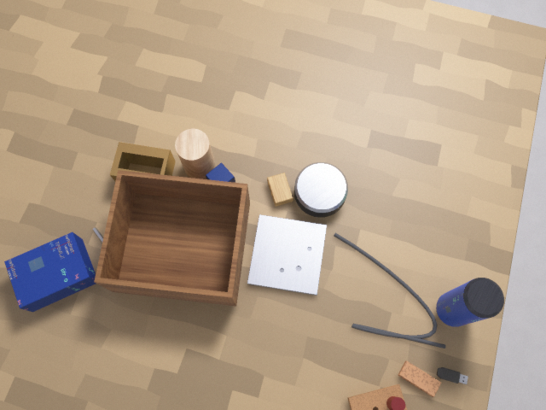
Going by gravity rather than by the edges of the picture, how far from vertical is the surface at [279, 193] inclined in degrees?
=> 90°
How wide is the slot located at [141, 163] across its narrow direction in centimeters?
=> 2.8 cm
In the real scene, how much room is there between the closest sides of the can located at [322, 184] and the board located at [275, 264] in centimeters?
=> 1.2 cm
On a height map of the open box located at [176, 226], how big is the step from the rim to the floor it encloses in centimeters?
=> 8.6 cm
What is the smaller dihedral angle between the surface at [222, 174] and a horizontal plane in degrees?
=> 0°
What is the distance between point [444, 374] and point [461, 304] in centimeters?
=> 13.9 cm
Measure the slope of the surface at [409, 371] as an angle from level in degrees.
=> 0°
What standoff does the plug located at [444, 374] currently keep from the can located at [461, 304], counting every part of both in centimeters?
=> 6.2 cm
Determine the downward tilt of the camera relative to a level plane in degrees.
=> 72°
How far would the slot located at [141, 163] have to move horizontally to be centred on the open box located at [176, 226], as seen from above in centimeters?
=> 13.9 cm
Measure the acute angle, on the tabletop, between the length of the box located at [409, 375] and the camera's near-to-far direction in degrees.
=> 57°
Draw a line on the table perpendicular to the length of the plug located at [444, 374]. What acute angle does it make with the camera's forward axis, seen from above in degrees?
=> 16°
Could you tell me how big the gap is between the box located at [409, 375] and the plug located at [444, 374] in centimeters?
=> 0.5 cm
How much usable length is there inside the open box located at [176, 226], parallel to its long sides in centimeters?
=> 17.9 cm
